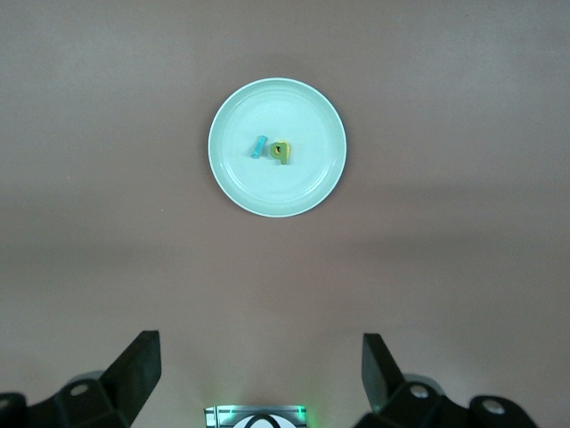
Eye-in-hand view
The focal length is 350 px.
Prompt: In terms of distance from the camera, by what margin does the surface at (234, 406) exceed the surface at (298, 37), in centimetres? Answer in JSON.
Response: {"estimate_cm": 19.0}

Prompt: distance the surface at (80, 282) and the surface at (141, 197)
Measure in centimetres. Answer in JSON.
Response: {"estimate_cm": 19.1}

Prompt: nearer the camera? the surface at (210, 384) or the surface at (141, 197)
Answer in JSON.
Response: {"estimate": "surface at (141, 197)"}

Prompt: Looking at this photo, what's the depth of the surface at (276, 268), in centimetres? Answer in JSON.
Response: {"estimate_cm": 57.7}

Prompt: what is distance of the surface at (80, 282) to the camera
Measure in centimetres. Answer in JSON.
Response: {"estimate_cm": 57.9}

